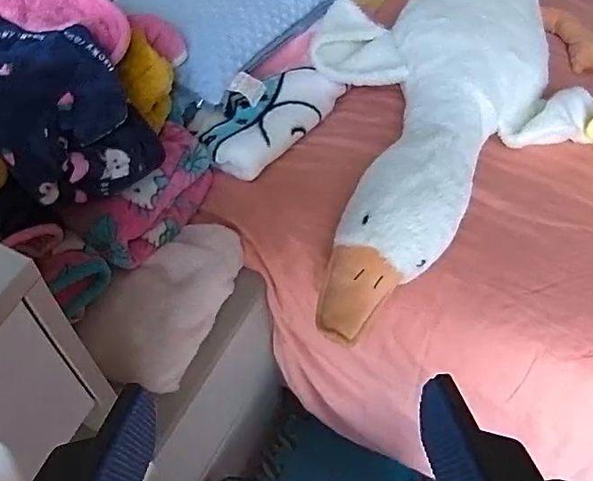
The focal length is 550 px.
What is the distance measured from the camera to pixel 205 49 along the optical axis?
2.419ft

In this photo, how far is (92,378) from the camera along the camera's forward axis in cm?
41.9

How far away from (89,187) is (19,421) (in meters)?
0.290

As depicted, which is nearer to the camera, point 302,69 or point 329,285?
point 329,285

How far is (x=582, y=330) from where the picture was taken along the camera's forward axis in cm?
59.7

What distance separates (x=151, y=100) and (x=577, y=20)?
936 mm

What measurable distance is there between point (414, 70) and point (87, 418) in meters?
0.653

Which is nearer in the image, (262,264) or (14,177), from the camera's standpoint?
(14,177)

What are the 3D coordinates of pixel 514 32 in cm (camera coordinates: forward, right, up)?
(79.5, 35.3, 33.8)

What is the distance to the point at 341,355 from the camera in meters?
0.724

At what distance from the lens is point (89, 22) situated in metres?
0.572

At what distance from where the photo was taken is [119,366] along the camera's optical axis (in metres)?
0.594

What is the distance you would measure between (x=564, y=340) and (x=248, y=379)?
431 millimetres

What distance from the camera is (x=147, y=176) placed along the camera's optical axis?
2.095ft

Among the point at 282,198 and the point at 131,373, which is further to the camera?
the point at 282,198

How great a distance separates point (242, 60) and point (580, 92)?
568 millimetres

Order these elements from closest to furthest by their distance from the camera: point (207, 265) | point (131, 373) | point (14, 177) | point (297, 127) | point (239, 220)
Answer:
point (14, 177), point (131, 373), point (207, 265), point (239, 220), point (297, 127)

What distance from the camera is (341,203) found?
71.8 centimetres

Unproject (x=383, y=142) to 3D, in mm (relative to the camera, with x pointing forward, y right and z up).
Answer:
(800, 130, 145)

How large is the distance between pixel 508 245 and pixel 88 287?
520 mm

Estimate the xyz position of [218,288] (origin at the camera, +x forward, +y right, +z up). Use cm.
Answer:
(66.0, -9.4, -5.8)

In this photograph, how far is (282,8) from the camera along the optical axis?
33.37 inches

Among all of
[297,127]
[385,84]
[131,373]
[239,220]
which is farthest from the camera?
[385,84]
